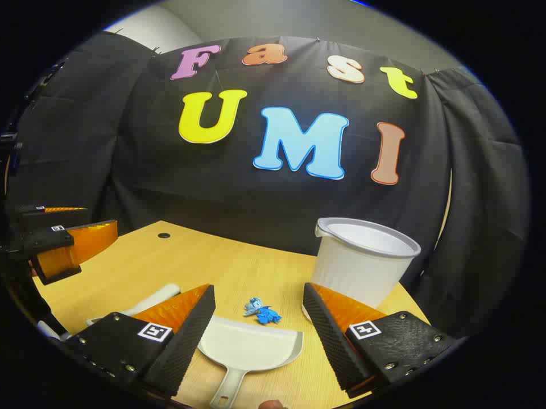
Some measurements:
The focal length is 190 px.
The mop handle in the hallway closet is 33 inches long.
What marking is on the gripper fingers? They carry square black-and-white tag markers.
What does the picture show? A gripper with orange and black fingers faces a wooden table holding a white dustpan, a white bucket and some small blue pieces, with colourful letters on a black curtain behind.
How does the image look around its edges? The edges are dark and rounded, with wide-angle lens distortion.
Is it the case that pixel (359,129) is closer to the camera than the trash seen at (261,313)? No.
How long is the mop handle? The mop handle is 33 inches long.
